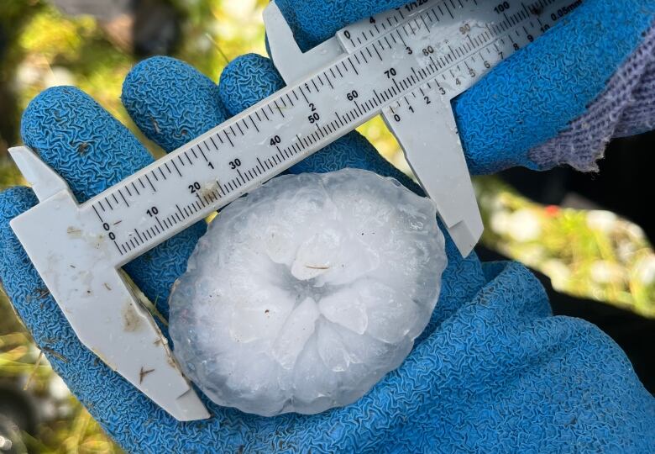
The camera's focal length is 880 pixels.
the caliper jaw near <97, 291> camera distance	0.19 metres
